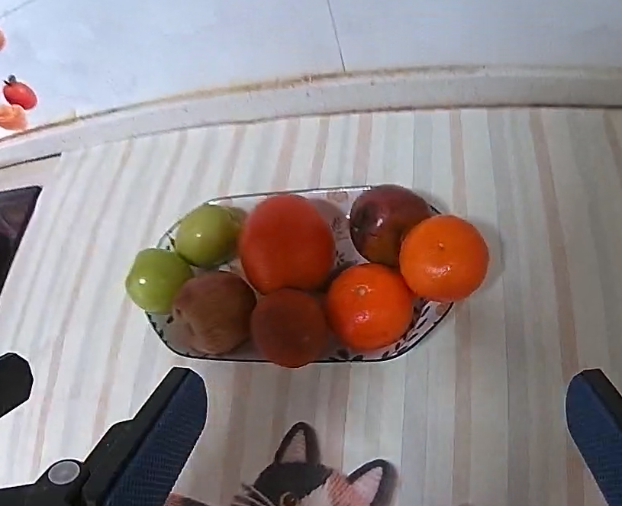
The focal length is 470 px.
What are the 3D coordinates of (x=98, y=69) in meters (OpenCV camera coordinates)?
(-0.260, -0.213, 0.495)

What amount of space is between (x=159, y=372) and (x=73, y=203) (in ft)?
0.921

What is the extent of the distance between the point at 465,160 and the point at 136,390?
377 mm

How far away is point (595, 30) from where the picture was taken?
35.8 cm

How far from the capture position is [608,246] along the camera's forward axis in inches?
13.82

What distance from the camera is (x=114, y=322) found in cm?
44.4

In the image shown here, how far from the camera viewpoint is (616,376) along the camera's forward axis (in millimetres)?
299

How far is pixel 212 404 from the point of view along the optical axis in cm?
37.8

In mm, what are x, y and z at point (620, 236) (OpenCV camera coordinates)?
(269, -13, 352)

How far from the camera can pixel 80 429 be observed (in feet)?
1.301

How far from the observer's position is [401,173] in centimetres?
44.3

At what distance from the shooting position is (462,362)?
34.1 centimetres

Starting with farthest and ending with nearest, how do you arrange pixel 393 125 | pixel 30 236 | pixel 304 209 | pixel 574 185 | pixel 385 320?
1. pixel 30 236
2. pixel 393 125
3. pixel 574 185
4. pixel 304 209
5. pixel 385 320

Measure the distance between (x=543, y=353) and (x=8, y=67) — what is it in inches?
26.75

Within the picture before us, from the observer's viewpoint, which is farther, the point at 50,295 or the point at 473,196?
the point at 50,295

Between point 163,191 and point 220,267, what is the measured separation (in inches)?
5.74

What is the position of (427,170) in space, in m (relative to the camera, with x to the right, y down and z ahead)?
(0.110, -0.079, 0.437)

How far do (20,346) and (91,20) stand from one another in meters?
0.366

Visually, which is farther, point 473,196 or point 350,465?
point 473,196

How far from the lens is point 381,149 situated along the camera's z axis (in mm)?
464

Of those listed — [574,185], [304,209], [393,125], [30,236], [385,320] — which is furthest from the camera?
[30,236]

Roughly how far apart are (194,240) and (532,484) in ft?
1.082

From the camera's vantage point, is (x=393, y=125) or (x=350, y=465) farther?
(x=393, y=125)
